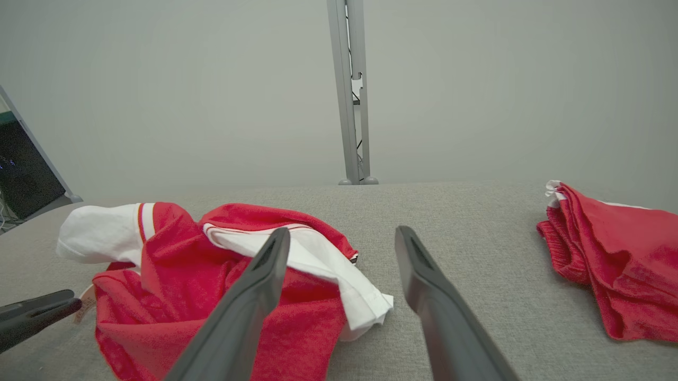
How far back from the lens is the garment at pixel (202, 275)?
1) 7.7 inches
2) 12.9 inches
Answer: 1
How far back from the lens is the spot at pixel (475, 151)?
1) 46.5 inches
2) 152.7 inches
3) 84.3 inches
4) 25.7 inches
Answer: 4
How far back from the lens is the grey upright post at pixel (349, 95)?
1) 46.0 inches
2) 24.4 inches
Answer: 2
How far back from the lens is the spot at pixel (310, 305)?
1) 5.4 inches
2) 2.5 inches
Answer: 1
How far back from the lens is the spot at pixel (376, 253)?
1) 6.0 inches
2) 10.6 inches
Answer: 2
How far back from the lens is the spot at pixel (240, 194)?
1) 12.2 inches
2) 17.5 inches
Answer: 2
